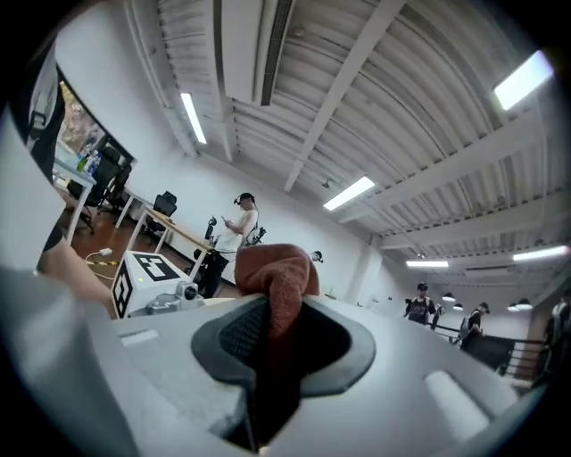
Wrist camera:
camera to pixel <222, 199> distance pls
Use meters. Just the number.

3.36

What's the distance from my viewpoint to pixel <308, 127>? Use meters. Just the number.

1.93

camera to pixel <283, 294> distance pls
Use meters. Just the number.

0.09

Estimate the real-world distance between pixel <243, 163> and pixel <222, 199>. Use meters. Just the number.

1.21

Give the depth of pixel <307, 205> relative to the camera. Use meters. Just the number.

3.72

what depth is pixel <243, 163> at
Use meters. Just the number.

3.57

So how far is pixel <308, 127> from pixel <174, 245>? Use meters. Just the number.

4.04

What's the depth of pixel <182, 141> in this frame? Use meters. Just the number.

2.84

